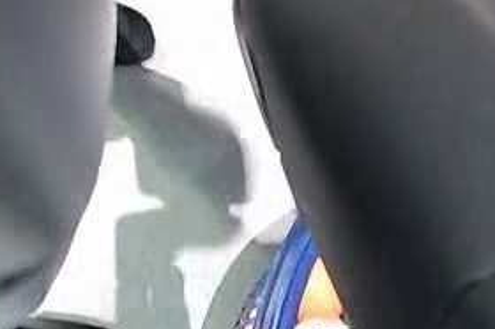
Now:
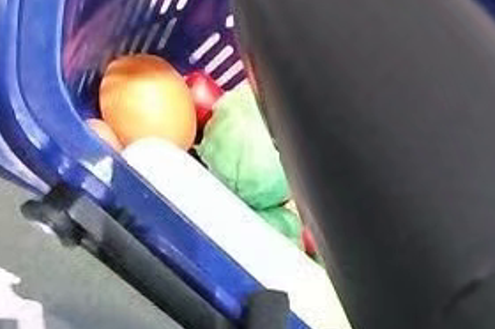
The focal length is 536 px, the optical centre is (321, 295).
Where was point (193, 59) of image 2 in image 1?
hidden
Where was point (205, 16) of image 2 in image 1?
hidden
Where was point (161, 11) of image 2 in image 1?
hidden
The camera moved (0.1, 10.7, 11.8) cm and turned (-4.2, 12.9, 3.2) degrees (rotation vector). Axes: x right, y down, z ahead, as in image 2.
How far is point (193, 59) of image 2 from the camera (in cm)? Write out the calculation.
Same point in image 1: hidden, so can't triangulate
Estimated depth ≈ 46.8 cm
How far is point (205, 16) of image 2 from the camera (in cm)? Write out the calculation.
Same point in image 1: hidden, so can't triangulate
Estimated depth ≈ 43.1 cm
